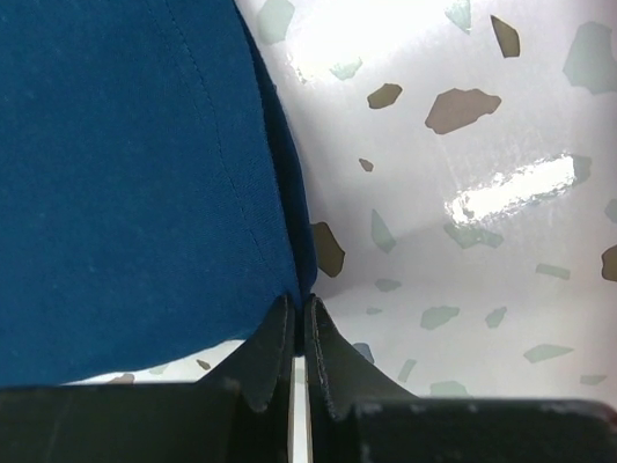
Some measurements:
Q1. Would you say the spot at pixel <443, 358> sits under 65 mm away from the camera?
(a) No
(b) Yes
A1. a

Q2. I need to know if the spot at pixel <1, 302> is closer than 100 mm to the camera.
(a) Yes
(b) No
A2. b

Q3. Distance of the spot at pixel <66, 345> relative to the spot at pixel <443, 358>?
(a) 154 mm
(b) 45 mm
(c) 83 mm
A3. a

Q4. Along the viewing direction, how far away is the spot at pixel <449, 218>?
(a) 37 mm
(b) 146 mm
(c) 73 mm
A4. b

